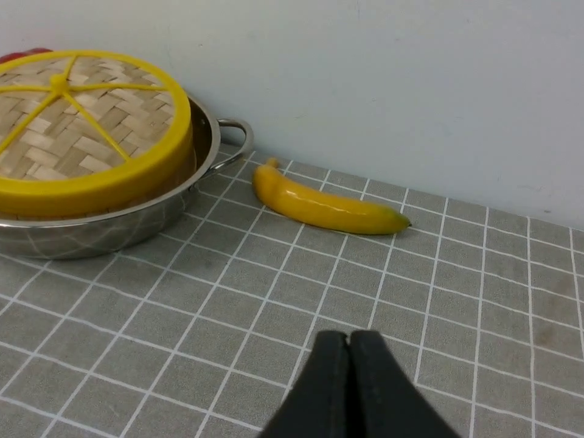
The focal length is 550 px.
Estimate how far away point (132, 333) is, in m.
0.45
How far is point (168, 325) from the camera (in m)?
0.46
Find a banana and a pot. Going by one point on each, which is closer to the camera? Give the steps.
Banana: pixel (332, 212), depth ≈ 56.6 cm
Pot: pixel (91, 236), depth ≈ 46.4 cm
Comparison: 46.4 < 56.6
Answer: pot
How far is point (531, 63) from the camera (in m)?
0.55
